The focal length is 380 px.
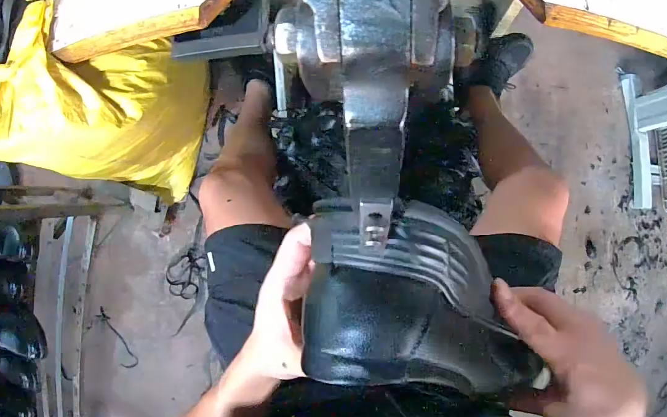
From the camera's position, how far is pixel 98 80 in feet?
1.557

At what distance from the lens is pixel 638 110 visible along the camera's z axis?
97.5cm

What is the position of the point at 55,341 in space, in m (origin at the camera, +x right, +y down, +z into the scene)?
(-0.903, 0.401, 0.912)

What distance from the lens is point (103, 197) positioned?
1.039 metres

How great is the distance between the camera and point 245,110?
781 mm

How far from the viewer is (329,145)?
730 mm

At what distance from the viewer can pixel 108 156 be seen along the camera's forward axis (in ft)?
1.966

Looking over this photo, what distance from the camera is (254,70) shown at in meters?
0.797

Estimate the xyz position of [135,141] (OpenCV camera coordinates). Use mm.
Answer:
(-380, -136, 645)

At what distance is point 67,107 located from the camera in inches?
16.87

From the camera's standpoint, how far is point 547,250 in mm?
507
